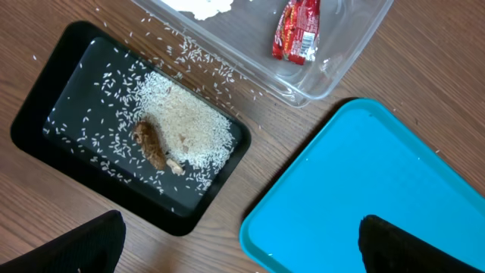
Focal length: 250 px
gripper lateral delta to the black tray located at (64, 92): left: 25 centimetres
